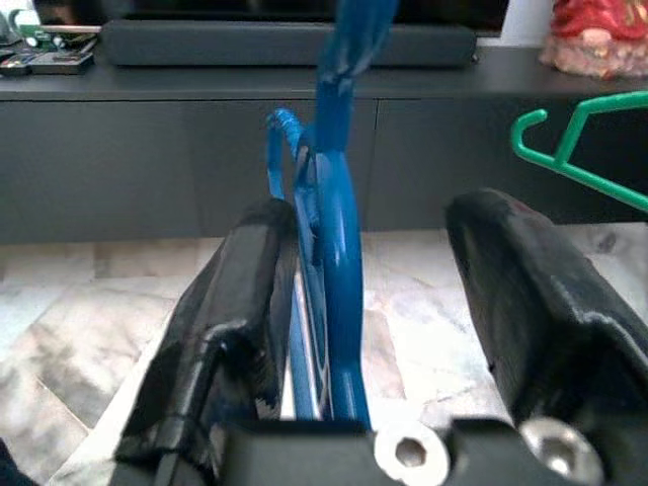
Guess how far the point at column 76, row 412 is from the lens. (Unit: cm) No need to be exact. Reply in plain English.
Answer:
The range from the camera to the point at column 76, row 412 is 84 centimetres.
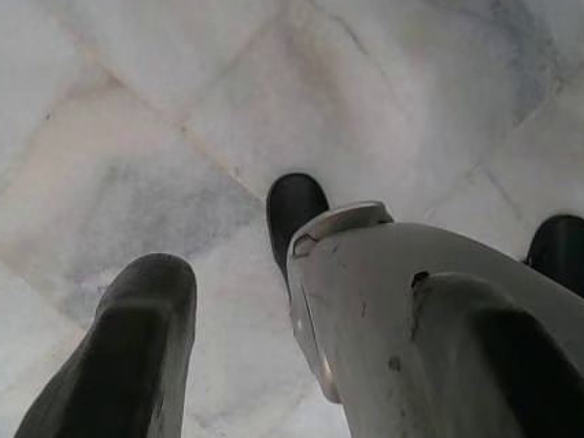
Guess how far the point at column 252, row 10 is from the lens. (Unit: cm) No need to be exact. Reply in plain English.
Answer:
The range from the camera to the point at column 252, row 10 is 61 centimetres.
